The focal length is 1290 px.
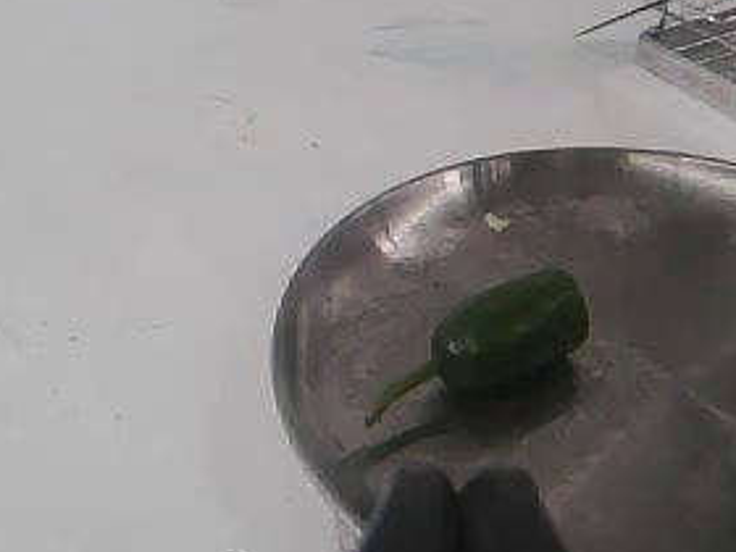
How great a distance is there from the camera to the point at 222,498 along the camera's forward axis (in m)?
0.358

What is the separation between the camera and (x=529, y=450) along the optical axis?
377mm

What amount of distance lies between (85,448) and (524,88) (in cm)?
29.8

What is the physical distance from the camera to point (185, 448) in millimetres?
374

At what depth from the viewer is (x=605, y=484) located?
1.203ft

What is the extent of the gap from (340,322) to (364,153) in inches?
4.99

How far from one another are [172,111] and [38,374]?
186 millimetres

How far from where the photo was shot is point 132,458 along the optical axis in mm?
371

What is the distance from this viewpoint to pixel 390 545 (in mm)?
100

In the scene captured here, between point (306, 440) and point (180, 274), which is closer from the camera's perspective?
point (306, 440)

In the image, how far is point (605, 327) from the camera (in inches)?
16.91

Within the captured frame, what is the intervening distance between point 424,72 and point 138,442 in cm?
28.2

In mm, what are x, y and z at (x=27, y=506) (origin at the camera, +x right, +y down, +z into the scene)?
(-90, 61, 354)

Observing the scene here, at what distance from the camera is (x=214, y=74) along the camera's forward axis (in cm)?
59.0

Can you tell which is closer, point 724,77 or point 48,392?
point 48,392

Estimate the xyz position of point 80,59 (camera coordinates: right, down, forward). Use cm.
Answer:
(-13.2, -10.0, 60.2)

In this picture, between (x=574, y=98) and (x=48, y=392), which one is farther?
(x=574, y=98)

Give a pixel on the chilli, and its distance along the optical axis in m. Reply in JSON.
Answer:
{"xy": [506, 332], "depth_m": 0.391}
